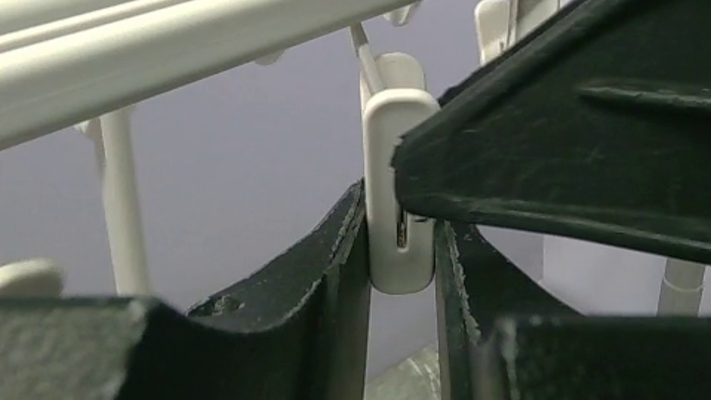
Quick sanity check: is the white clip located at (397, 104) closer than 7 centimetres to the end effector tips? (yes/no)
yes
